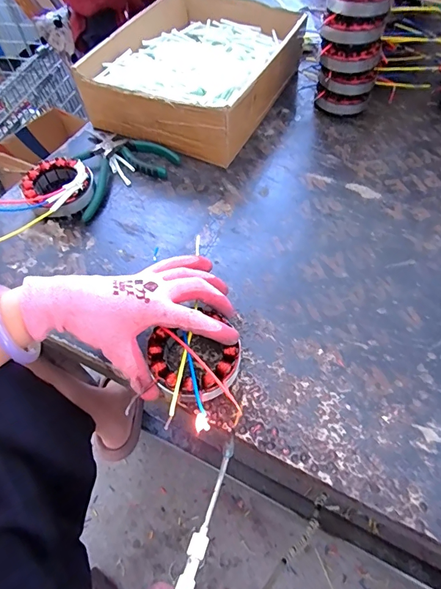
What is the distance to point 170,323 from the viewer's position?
1.099 ft

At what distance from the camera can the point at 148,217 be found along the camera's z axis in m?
0.494

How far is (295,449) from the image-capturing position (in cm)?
33.5

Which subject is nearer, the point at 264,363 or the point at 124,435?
the point at 264,363

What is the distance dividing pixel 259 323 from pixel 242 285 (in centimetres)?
5.1

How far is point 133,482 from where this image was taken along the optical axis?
835mm

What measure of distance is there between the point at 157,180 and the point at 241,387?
12.15 inches

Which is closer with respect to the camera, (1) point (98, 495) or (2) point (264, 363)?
(2) point (264, 363)

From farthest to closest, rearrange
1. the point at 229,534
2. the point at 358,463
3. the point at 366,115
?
the point at 229,534
the point at 366,115
the point at 358,463

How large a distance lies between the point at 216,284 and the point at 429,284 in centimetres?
24.2

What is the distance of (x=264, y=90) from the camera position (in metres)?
0.547

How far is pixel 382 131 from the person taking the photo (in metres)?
0.583

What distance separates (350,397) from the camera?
359 millimetres

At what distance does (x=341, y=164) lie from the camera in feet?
1.783

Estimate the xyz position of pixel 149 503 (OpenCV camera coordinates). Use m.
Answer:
(-0.143, 0.420, 0.794)

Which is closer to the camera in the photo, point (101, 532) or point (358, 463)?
point (358, 463)

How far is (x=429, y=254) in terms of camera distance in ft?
1.472

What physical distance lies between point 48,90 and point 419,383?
1311 millimetres

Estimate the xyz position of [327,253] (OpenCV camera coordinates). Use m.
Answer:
(0.128, -0.049, 0.454)

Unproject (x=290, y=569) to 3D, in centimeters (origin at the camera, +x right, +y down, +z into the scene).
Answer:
(13.4, 52.3, 74.7)

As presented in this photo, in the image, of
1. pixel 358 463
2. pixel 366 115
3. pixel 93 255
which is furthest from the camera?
pixel 366 115

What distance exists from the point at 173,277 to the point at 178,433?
1.571 feet

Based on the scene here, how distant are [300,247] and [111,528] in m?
0.696
